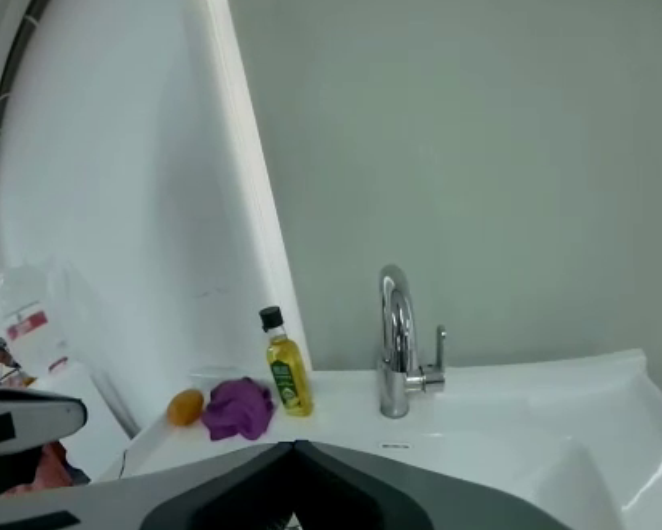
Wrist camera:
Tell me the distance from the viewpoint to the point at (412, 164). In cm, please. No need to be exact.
I'd estimate 46 cm.
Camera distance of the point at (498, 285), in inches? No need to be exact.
18 in.
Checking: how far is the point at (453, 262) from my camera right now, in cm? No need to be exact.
47 cm or so.
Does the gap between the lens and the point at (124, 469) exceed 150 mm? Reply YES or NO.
YES.
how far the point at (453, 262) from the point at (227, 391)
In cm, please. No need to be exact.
Roughly 53 cm.
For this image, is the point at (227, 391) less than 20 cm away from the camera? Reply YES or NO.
NO.
